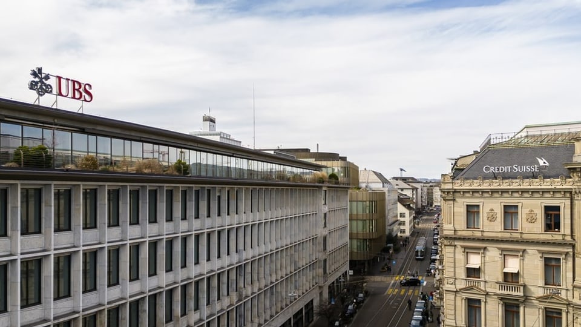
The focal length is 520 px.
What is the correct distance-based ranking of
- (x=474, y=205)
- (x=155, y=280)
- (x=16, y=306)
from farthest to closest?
(x=474, y=205) > (x=155, y=280) > (x=16, y=306)

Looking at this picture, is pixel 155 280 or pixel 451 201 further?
pixel 451 201

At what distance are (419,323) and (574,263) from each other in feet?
86.1

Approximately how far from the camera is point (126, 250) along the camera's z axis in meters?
33.1

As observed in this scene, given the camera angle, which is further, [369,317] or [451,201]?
[369,317]

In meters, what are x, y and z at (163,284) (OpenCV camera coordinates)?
(-9.03, 8.60, 36.91)

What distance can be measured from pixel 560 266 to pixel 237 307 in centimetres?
2805

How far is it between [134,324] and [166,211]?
317 inches

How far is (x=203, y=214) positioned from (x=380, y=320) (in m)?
37.6

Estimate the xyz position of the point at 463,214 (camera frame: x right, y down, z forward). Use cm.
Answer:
(1523, 451, 4588)

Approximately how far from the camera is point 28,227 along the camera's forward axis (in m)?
26.8

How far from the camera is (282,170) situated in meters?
62.8

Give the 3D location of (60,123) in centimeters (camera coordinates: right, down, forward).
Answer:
(-1307, -228, 2955)

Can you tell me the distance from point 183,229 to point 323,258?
1684 inches

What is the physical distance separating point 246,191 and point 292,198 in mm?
14877

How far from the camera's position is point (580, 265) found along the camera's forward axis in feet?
133

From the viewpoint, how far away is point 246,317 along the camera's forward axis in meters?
50.8

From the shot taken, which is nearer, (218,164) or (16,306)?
(16,306)

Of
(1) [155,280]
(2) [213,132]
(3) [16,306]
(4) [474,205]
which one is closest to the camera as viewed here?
(3) [16,306]

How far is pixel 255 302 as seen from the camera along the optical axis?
173 ft

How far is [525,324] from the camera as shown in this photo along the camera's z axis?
138ft

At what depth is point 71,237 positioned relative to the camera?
2897 centimetres

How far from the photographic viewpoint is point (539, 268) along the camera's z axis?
42.0 metres
